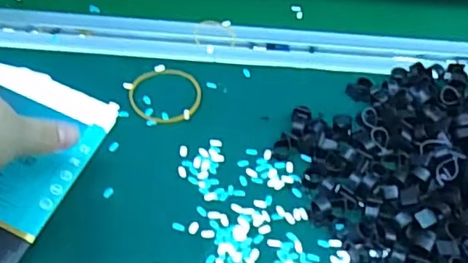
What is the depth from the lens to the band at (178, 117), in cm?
38.5
